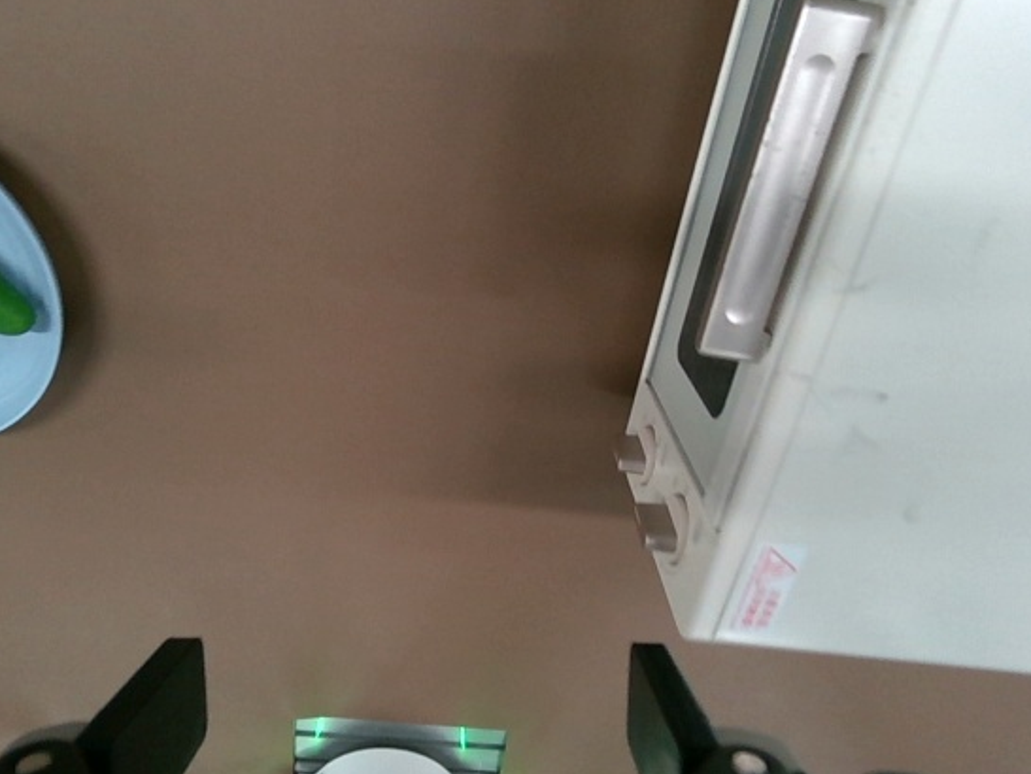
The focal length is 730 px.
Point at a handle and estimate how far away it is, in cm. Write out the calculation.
Pixel: (835, 29)
Edge pixels: (733, 359), (844, 0)
Size in the image = √((844 - 733)² + (359 - 0)²) = 376 px
Actual size ≈ 13.2 cm
Depth = focal length · actual size / size in the image = 730 · 13.2 / 376 = 25.6 cm
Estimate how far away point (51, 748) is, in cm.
9.8
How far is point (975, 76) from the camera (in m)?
0.235
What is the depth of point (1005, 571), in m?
0.330
